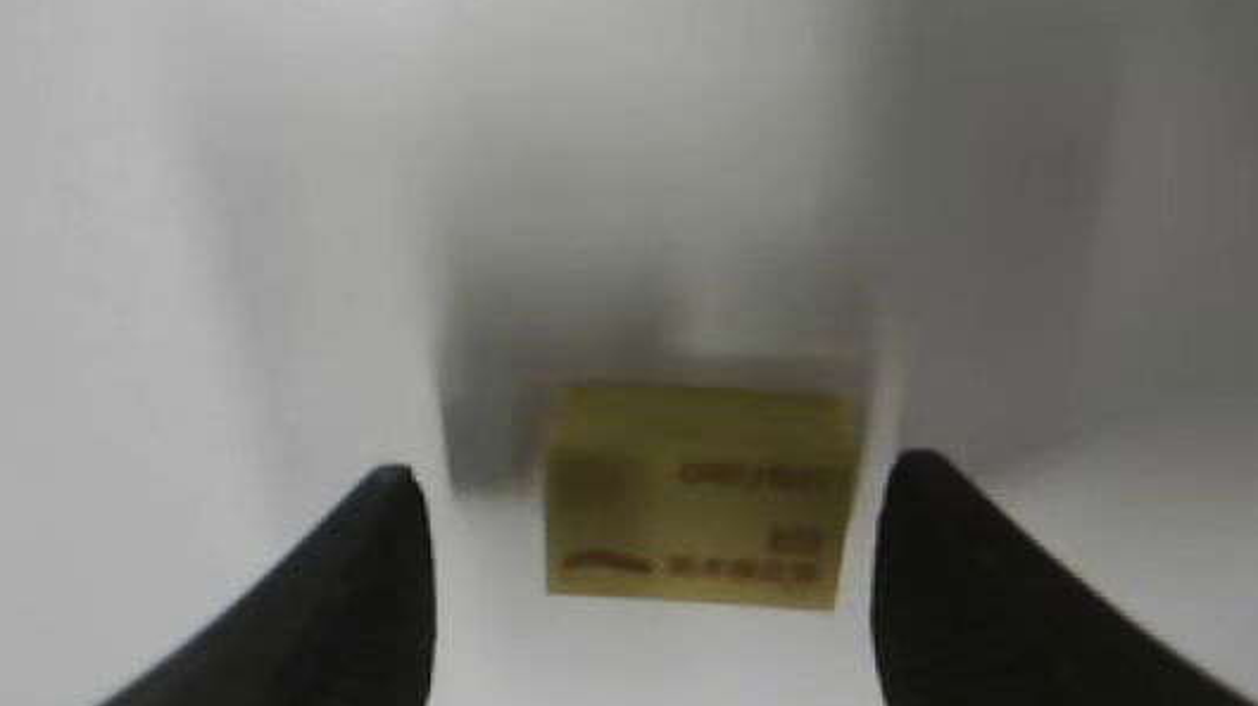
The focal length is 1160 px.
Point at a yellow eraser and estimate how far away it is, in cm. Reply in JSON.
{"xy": [688, 493], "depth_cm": 11.7}
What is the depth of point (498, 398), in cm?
12.1
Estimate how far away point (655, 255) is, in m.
0.112
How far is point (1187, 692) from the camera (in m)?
0.078
